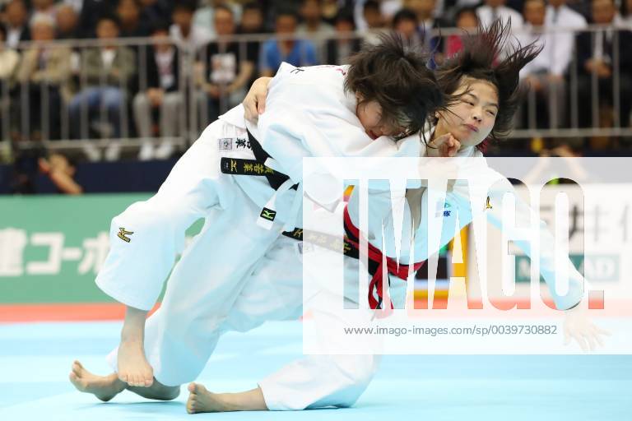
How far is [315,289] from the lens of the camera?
23.2ft

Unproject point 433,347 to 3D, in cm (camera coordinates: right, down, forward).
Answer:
(64, 75, 1103)

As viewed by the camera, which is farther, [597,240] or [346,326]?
[597,240]

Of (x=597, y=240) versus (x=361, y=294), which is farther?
(x=597, y=240)

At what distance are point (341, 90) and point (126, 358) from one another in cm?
116

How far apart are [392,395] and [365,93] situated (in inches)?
65.7

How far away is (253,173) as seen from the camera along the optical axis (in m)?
6.93

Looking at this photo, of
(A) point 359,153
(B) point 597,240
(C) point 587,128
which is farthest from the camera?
(C) point 587,128

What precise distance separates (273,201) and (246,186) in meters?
0.12

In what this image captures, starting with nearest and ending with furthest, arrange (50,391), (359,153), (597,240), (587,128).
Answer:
(359,153), (50,391), (597,240), (587,128)

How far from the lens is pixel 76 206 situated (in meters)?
16.4

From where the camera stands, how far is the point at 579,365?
9.30 metres

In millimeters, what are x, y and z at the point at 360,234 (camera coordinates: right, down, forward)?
(155, 85, 7133)

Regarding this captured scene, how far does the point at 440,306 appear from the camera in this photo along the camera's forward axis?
14687mm

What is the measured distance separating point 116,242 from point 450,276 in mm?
8845

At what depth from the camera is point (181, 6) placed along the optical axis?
64.2 feet

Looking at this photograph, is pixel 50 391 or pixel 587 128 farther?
pixel 587 128

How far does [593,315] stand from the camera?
14414 millimetres

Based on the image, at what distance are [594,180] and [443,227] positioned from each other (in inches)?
337

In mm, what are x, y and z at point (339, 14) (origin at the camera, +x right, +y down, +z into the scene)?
(221, -1851, 19109)

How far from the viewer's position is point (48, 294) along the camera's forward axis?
52.7 ft

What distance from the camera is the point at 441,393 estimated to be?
780 cm

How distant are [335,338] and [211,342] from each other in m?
0.76
